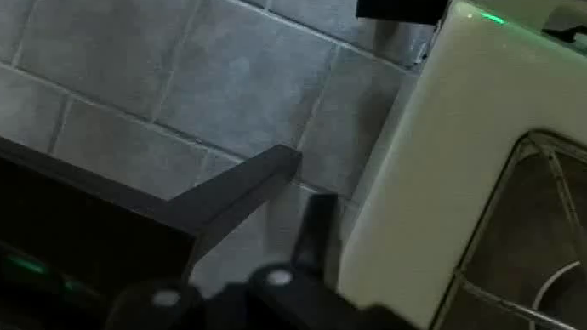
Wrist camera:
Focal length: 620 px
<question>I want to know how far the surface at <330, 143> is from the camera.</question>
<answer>roughly 144.6 centimetres</answer>
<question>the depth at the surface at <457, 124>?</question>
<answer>roughly 39.0 centimetres</answer>
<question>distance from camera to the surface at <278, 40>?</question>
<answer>roughly 143.3 centimetres</answer>
